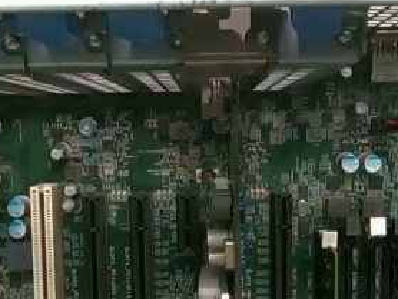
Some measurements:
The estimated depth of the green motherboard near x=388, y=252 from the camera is 24.3 cm.
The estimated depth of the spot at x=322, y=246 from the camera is 22.9 cm.
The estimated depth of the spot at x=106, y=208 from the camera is 24.7 cm.
